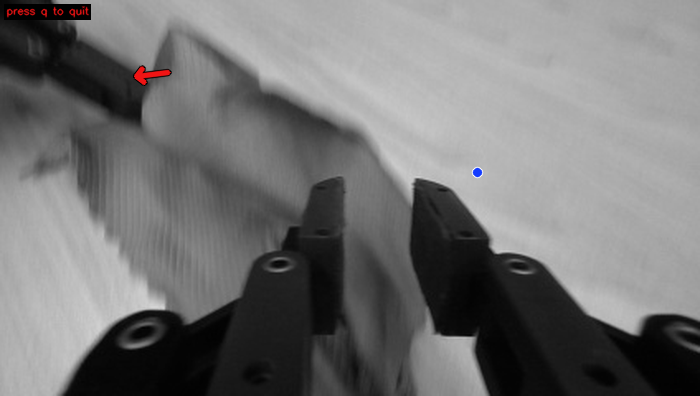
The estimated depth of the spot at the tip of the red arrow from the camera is 182 millimetres.
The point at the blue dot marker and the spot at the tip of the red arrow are 181 millimetres apart.
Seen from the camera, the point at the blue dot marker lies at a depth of 183 millimetres.
